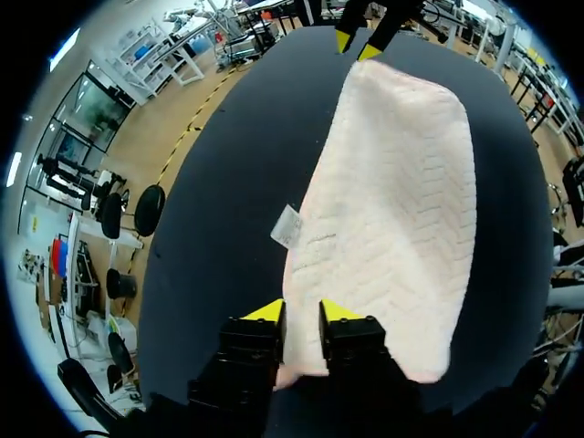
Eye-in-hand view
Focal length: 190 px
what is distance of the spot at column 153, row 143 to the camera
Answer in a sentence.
From where the picture was taken, the spot at column 153, row 143 is about 157.1 cm away.

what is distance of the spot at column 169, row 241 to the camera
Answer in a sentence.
From where the picture was taken, the spot at column 169, row 241 is about 23.1 cm away.

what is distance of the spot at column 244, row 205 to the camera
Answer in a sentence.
From where the picture was taken, the spot at column 244, row 205 is about 22.0 cm away.

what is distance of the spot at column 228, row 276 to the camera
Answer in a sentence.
From where the picture was taken, the spot at column 228, row 276 is about 20.0 cm away.

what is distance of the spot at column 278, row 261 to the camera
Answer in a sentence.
From where the picture was taken, the spot at column 278, row 261 is about 19.3 cm away.

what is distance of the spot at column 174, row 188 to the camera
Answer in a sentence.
From where the picture was taken, the spot at column 174, row 188 is about 25.8 cm away.

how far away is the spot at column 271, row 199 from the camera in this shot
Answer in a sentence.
The spot at column 271, row 199 appears at a camera distance of 21.4 cm.

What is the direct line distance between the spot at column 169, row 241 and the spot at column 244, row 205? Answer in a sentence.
The distance from the spot at column 169, row 241 to the spot at column 244, row 205 is 13.0 cm.

